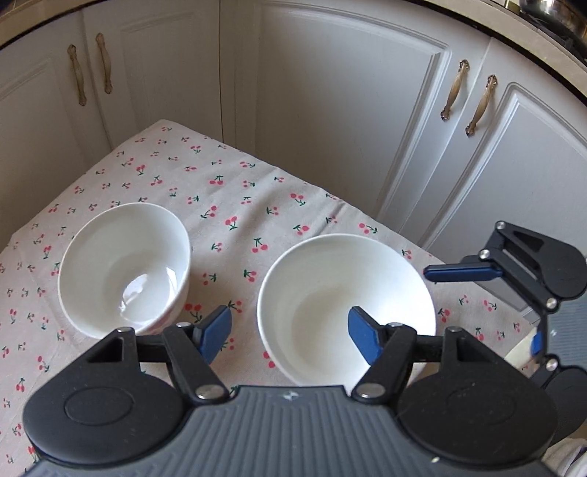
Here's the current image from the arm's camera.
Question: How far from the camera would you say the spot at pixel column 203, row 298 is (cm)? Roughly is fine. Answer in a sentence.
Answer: The estimated depth of the spot at pixel column 203, row 298 from the camera is 21 cm.

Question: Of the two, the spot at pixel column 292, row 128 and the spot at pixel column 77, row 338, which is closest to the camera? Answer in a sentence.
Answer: Of the spot at pixel column 292, row 128 and the spot at pixel column 77, row 338, the lower depth value goes to the spot at pixel column 77, row 338.

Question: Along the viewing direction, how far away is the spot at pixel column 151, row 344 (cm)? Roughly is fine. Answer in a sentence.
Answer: The z-distance from the camera to the spot at pixel column 151, row 344 is 9 cm.

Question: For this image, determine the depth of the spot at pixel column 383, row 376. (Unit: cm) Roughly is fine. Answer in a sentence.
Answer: The spot at pixel column 383, row 376 sits 6 cm from the camera.

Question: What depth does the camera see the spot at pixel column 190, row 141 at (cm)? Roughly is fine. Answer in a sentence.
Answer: The spot at pixel column 190, row 141 has a depth from the camera of 32 cm.

